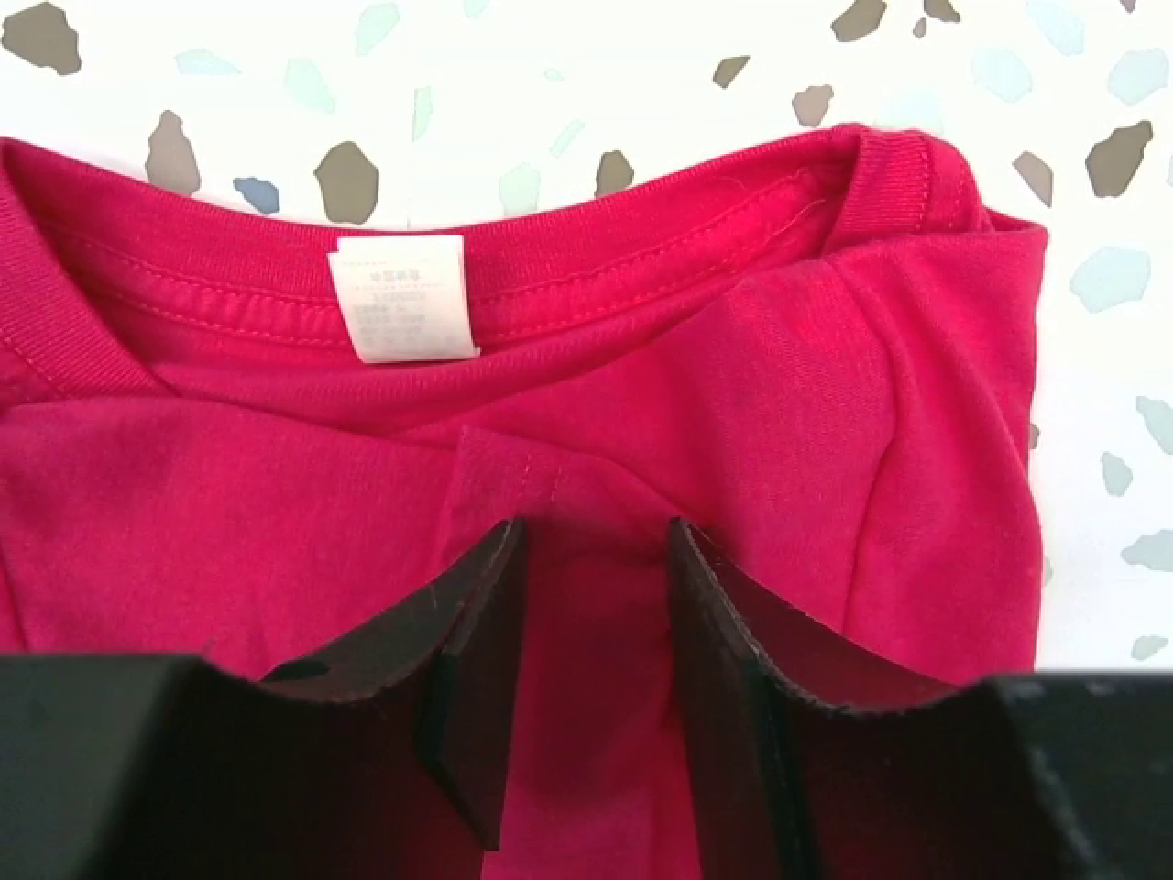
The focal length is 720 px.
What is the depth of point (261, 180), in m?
0.163
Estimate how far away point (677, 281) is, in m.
0.160
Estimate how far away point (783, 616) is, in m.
0.093
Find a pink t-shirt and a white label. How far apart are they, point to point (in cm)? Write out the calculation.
Pink t-shirt: at (767, 343), depth: about 13.6 cm
White label: at (396, 283), depth: about 14.2 cm
Difference in the image plane: about 7.3 cm
Depth difference = 14.2 - 13.6 = 0.6 cm
Straight-line distance = sqrt(difference in the image plane^2 + depth difference^2) = sqrt(7.3^2 + 0.6^2) = 7.3 cm
